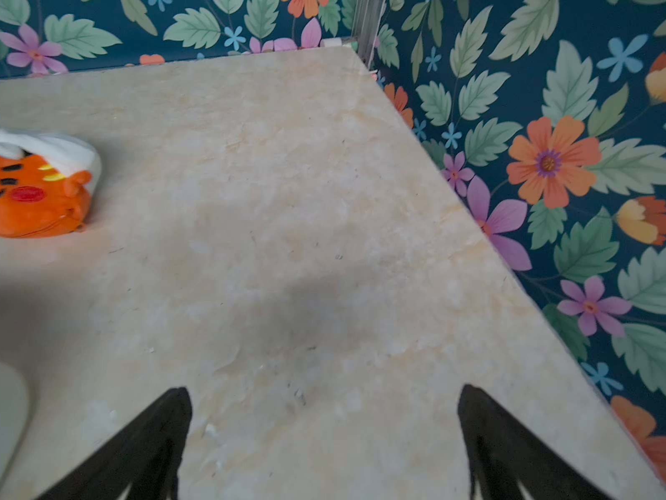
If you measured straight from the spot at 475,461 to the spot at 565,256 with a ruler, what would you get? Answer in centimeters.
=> 31.5 centimeters
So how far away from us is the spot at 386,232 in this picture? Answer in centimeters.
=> 31.2 centimeters
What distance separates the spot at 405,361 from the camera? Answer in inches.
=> 9.9 inches
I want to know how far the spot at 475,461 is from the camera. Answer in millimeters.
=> 90 millimeters
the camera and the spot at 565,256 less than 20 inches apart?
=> Yep
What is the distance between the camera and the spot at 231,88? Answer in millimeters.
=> 386 millimeters
